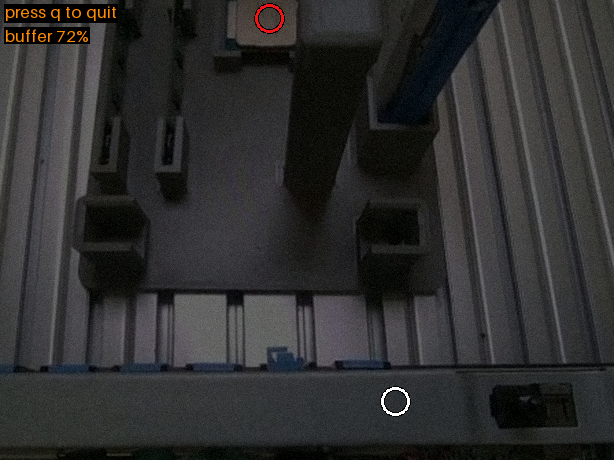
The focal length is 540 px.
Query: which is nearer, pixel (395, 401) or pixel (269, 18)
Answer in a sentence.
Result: Pixel (395, 401) is closest.
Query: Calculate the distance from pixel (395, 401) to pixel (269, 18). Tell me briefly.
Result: 11.3 inches
